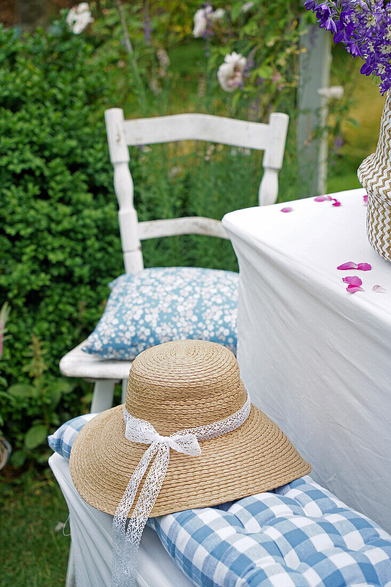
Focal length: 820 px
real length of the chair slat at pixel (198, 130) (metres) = 0.4
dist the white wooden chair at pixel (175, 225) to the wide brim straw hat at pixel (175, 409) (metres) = 1.0
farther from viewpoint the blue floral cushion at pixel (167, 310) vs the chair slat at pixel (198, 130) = chair slat
